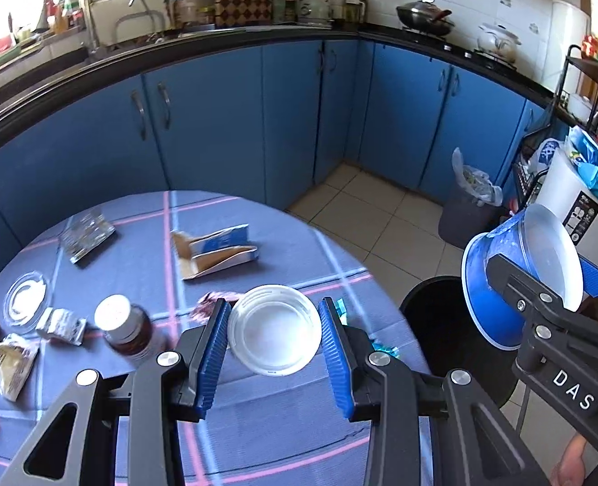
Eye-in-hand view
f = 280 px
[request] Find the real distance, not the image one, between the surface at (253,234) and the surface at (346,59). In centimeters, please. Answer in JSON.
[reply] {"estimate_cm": 110.6}
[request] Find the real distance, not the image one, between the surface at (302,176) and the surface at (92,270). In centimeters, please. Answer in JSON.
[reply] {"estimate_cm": 104.5}
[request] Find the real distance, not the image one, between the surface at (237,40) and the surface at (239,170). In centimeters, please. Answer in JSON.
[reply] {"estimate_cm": 40.0}
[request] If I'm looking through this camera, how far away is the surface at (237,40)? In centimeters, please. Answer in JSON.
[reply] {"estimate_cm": 55.8}
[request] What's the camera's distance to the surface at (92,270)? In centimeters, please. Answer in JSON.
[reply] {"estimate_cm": 25.8}
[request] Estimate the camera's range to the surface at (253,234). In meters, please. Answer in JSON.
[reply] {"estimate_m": 0.313}
